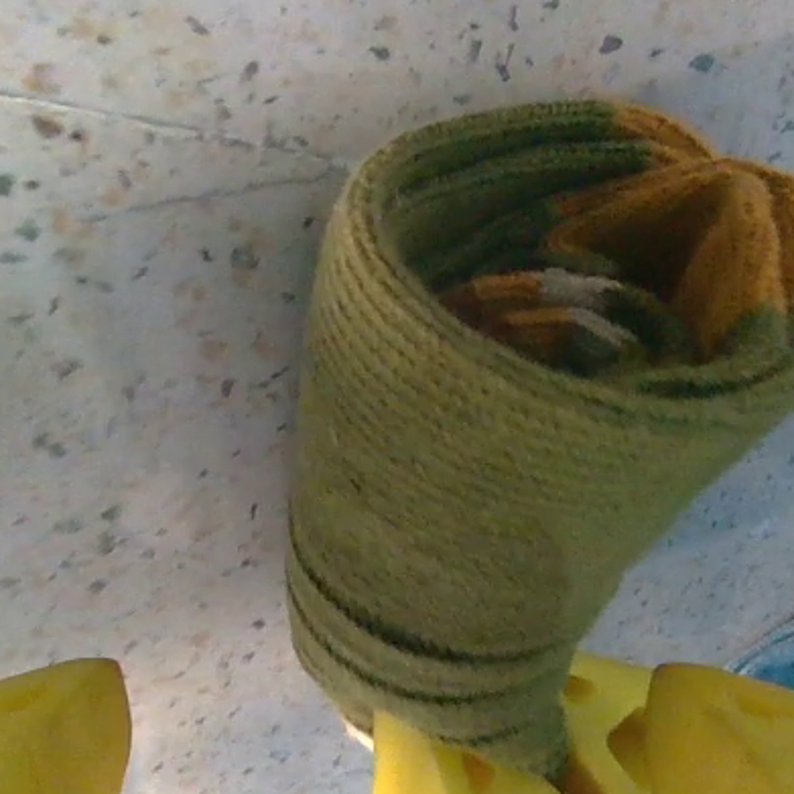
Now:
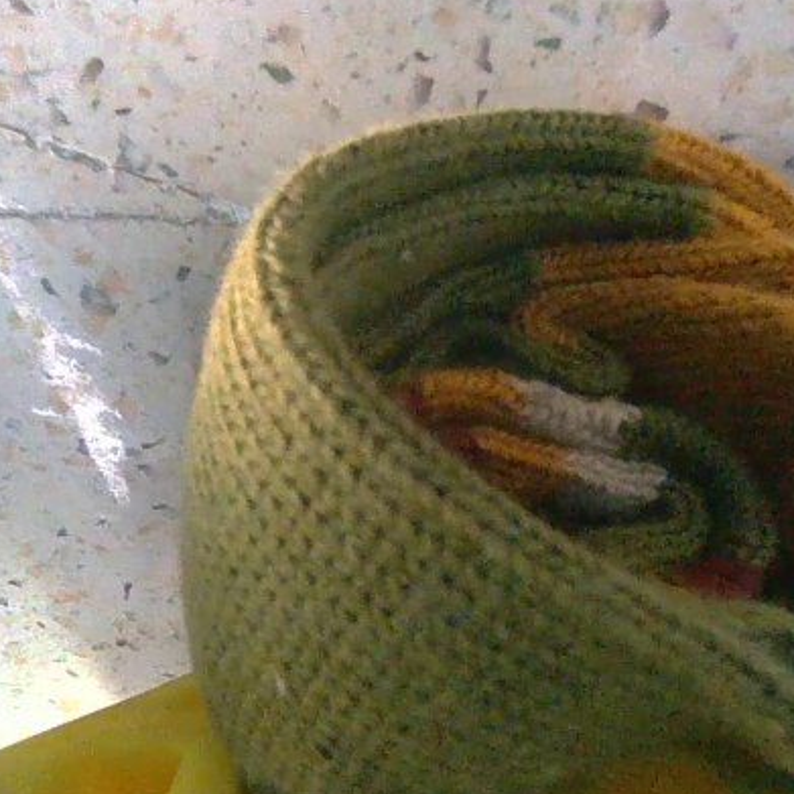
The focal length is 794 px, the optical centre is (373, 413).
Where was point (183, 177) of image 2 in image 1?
[312, 144]
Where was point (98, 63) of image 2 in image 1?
[254, 66]
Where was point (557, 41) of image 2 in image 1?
[556, 2]
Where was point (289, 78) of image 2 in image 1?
[388, 55]
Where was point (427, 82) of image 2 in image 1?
[477, 44]
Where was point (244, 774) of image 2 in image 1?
on the gripper
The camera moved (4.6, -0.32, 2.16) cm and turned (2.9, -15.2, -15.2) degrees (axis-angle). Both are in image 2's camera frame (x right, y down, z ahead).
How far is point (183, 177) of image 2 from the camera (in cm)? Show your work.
In image 1: (312, 144)
Lens distortion: small
Corrected for the turn = (312, 144) rotated by (-2.9, 15.2, 15.2) degrees = (590, 203)
Disparity in x = 590 - 183 = 407 px
Pixels from centre = 590 - 373 = 217 px
Depth = (focal length · move right - pixels from centre · move ahead) / disparity = (794 · 4.6 - 217 · 2.16) / 407 = (3652.4 - 468.72) / 407 = 3183.68 / 407 = 7.8 cm
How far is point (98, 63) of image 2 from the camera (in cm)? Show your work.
In image 1: (254, 66)
Lens distortion: small
Corrected for the turn = (254, 66) rotated by (-2.9, 15.2, 15.2) degrees = (553, 118)
Disparity in x = 553 - 98 = 455 px
Pixels from centre = 553 - 373 = 180 px
Depth = (focal length · move right - pixels from centre · move ahead) / disparity = (794 · 4.6 - 180 · 2.16) / 455 = (3652.4 - 388.8) / 455 = 3263.6 / 455 = 7.2 cm
